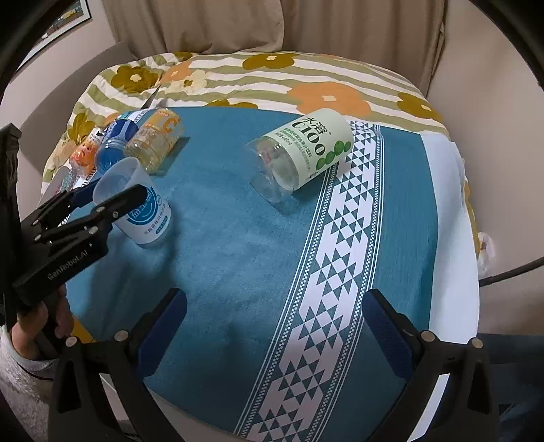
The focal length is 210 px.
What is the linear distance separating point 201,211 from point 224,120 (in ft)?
0.55

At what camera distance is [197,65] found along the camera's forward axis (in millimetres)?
834

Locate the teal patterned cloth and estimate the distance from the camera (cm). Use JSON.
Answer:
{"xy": [238, 255], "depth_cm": 19.1}

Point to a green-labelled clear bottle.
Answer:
[299,156]

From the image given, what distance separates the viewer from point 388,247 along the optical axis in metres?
0.18

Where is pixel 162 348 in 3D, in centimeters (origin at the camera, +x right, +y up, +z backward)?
(-5.0, -5.3, -7.4)

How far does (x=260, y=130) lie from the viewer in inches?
10.50

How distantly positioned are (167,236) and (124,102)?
1107mm

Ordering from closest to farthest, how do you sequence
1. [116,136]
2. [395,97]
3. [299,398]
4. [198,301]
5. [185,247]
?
1. [299,398]
2. [198,301]
3. [185,247]
4. [116,136]
5. [395,97]

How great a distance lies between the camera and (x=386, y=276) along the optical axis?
6.67 inches

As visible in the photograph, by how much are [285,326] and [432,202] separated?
0.716ft

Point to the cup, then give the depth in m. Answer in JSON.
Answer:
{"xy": [154, 220], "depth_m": 0.183}

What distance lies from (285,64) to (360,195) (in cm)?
88.5

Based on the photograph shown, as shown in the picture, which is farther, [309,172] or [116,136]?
[116,136]

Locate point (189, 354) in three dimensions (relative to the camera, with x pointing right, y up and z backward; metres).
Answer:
(-0.074, -0.109, -0.152)

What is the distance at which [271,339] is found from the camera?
15.7 cm

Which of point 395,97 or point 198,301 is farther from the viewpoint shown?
point 395,97

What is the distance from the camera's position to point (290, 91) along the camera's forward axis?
0.63 meters

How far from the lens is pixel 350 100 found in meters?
0.59

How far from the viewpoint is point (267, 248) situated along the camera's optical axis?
0.631 ft
